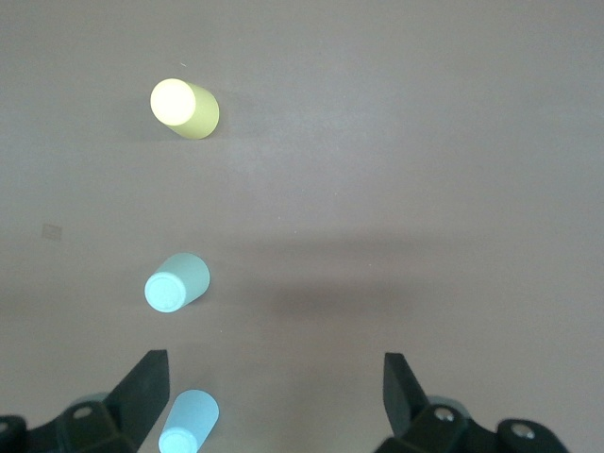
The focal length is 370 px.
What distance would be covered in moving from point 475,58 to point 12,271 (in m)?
0.770

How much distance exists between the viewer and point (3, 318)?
0.583m

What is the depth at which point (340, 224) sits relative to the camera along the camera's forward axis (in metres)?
0.550

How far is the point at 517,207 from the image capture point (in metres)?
0.540

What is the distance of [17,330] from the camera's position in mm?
586

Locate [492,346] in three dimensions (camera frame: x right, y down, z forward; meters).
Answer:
(0.296, 0.187, 0.571)

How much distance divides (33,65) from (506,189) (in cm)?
71.6

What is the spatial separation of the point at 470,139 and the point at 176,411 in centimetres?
59.8

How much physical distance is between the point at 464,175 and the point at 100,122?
0.544m

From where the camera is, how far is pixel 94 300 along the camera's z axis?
0.576 metres

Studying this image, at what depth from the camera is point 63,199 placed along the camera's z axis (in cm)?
55.4

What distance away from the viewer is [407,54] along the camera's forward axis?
1.686ft

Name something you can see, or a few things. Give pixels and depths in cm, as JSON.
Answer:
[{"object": "yellow cup", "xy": [183, 107], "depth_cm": 44.7}, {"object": "blue cup", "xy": [190, 422], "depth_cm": 53.3}, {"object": "mint cup", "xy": [176, 283], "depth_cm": 48.1}]

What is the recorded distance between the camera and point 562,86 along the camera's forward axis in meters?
0.515

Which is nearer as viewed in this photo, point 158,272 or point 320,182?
point 158,272

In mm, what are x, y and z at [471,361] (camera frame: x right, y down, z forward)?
(265, 213, 575)

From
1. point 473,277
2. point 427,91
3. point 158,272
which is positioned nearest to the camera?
point 158,272

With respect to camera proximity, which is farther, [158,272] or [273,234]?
[273,234]
